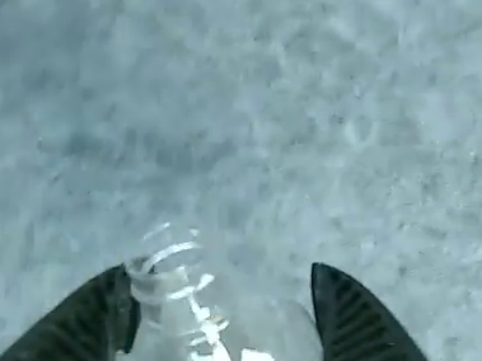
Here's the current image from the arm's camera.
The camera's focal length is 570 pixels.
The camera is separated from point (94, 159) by 14.1 cm.
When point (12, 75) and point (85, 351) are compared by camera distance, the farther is point (12, 75).
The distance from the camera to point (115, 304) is 10.8 cm.
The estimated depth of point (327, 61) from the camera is 13.9 cm.
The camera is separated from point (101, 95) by 13.8 cm.
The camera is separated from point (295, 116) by 14.1 cm.
